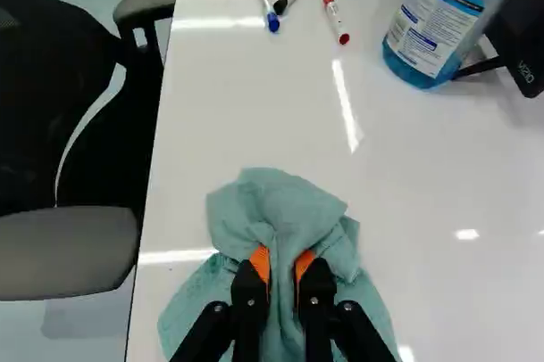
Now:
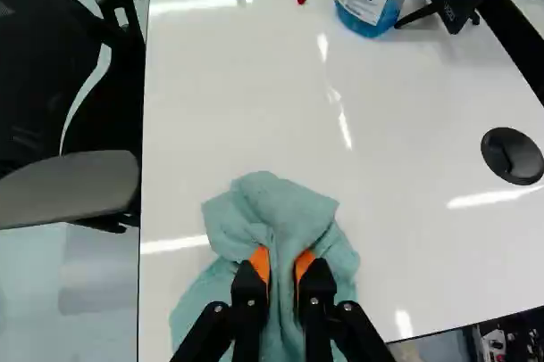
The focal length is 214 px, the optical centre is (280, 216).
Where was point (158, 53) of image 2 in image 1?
[175, 88]
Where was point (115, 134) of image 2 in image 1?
[120, 160]
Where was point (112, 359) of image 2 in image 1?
out of view
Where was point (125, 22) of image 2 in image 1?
[144, 43]
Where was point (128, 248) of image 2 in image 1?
hidden
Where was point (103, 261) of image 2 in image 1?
hidden
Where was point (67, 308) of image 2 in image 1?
[51, 330]
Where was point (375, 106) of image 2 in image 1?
[433, 175]
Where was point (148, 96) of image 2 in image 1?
[158, 141]
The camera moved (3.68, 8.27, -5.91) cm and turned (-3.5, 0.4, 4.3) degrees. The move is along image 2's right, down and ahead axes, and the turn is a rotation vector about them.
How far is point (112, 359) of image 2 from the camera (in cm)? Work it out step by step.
Match in image 1: out of view, so can't triangulate
Estimated depth ≈ 90.8 cm
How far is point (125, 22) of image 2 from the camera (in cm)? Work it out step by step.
Match in image 1: (144, 43)
Lens distortion: too large to triangulate
Estimated depth ≈ 58.3 cm
